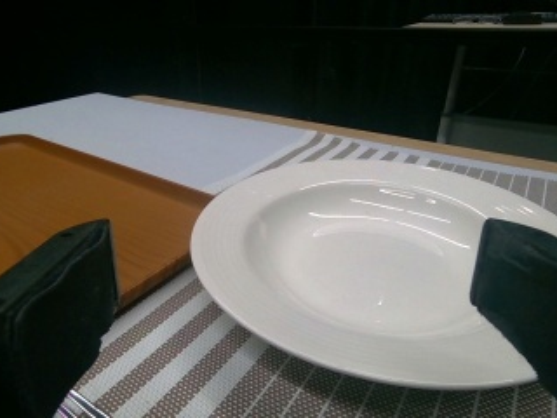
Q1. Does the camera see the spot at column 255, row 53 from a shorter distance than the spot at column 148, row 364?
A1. no

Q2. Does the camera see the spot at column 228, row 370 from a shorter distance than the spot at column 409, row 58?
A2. yes

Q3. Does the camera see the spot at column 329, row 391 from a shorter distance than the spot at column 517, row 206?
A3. yes

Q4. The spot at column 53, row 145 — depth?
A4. approx. 42cm

